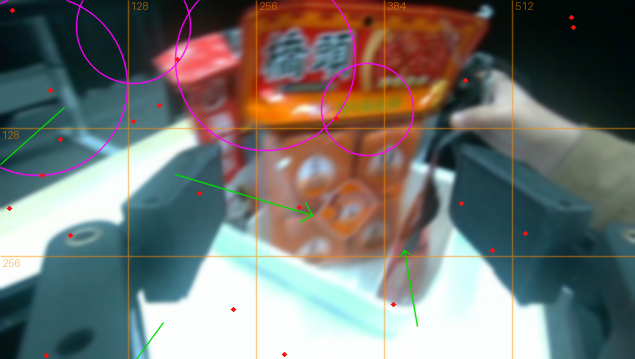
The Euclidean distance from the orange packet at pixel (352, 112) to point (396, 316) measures 6.3 in.
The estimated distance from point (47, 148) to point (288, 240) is 73.6 in.
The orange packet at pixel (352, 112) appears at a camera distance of 10.0 in.
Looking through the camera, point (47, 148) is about 63.0 in away.
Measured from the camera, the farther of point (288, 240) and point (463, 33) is point (288, 240).
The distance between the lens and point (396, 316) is 9.8 in.
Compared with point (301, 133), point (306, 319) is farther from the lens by 1.7 in.
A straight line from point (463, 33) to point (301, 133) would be 5.7 in long.
